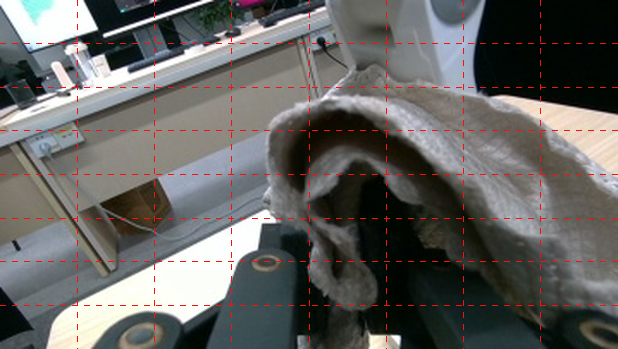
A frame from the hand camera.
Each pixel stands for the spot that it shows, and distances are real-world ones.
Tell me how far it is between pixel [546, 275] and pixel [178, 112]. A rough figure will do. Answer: around 1625 millimeters
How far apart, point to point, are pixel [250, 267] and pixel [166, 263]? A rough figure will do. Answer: around 489 millimeters
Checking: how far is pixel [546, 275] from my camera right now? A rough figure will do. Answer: around 65 millimeters
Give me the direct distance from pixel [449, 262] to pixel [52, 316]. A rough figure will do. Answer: around 1887 millimeters
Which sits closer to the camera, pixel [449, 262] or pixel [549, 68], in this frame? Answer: pixel [449, 262]
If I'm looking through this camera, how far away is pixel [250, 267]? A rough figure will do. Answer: around 71 millimeters
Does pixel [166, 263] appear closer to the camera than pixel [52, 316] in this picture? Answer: yes
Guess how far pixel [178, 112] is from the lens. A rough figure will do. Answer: around 1553 millimeters
